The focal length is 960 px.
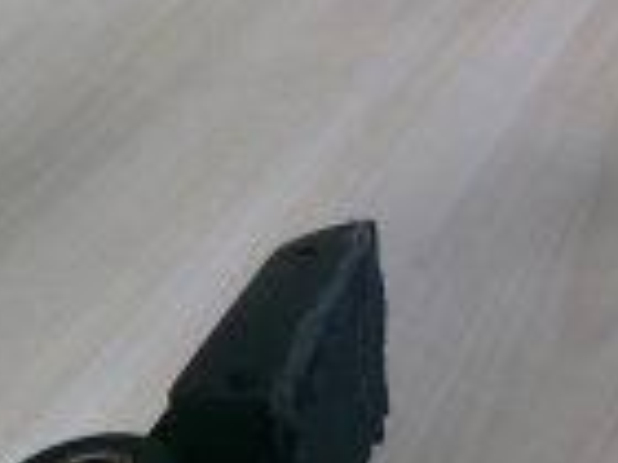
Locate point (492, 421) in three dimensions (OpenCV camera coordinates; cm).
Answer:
(3.2, 3.4, 16.7)

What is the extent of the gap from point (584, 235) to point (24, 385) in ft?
0.354

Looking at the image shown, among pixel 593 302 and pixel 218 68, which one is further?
pixel 218 68

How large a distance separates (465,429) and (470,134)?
0.072 m

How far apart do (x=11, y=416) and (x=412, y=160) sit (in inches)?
3.55

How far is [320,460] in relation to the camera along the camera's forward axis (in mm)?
81

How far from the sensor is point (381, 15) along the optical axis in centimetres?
24.1

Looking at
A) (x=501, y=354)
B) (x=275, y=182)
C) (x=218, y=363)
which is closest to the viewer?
(x=218, y=363)

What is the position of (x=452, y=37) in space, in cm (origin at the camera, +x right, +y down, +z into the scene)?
(3.5, -4.7, 23.2)

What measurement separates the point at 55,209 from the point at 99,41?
0.052 metres

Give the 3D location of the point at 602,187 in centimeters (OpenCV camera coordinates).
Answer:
(6.2, -0.9, 19.5)

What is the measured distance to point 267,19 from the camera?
245 mm

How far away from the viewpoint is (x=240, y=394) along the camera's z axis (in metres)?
0.074

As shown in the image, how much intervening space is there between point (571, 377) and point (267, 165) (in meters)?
0.082

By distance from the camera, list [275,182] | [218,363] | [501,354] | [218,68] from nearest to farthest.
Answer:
[218,363]
[501,354]
[275,182]
[218,68]

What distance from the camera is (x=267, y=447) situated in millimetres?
73

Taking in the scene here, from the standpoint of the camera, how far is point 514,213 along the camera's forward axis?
195 millimetres

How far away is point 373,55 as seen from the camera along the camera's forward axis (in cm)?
23.2

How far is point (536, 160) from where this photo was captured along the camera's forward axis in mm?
203

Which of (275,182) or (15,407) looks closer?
(15,407)

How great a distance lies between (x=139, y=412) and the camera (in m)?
0.180

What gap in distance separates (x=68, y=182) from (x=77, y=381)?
50mm

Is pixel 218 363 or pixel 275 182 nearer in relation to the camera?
pixel 218 363
